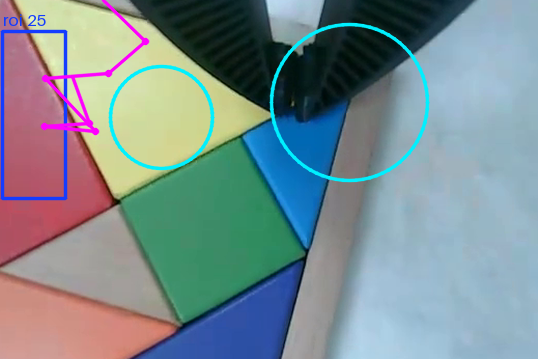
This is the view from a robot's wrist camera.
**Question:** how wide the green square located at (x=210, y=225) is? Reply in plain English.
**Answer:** It measures about 3.6 cm.

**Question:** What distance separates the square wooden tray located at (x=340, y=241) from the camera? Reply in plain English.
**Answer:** I'd estimate 12.2 cm.

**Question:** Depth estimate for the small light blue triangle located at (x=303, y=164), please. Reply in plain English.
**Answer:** It's roughly 12.5 cm from the lens.

